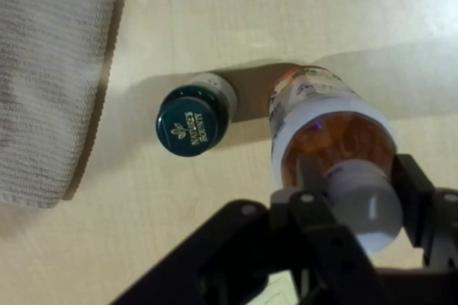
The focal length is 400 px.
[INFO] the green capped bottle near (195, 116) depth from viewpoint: 263mm
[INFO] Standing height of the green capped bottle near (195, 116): 109mm
